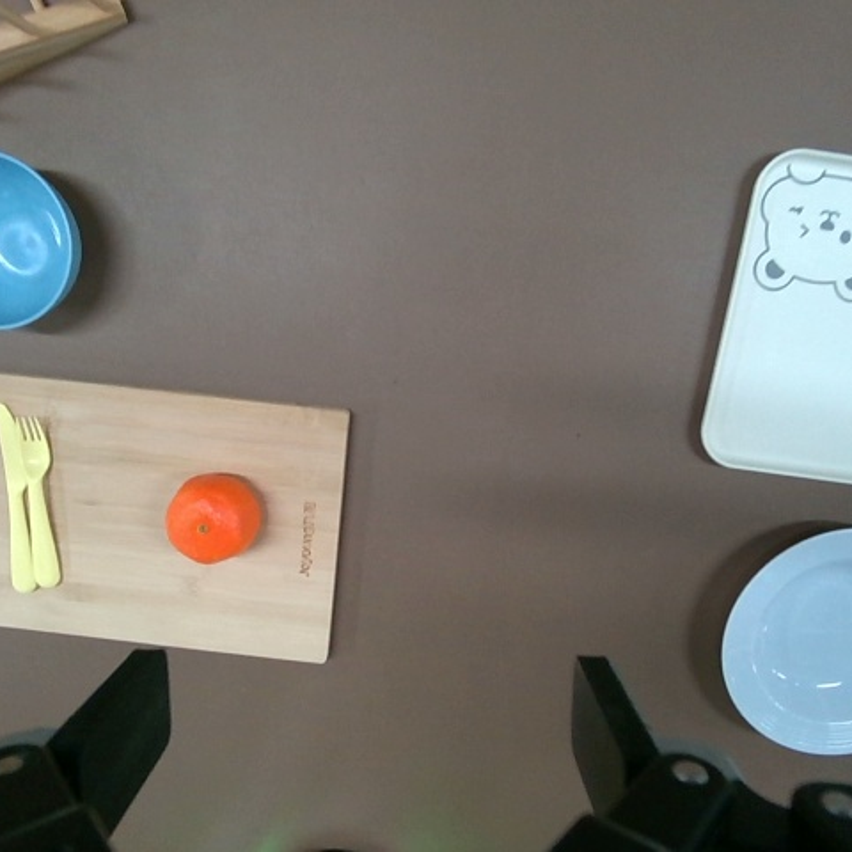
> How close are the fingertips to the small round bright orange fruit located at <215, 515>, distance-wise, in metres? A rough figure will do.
0.41 metres
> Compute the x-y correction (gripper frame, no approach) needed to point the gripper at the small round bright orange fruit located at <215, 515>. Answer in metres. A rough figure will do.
left by 0.15 metres, down by 0.04 metres
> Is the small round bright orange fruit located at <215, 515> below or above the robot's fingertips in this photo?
above
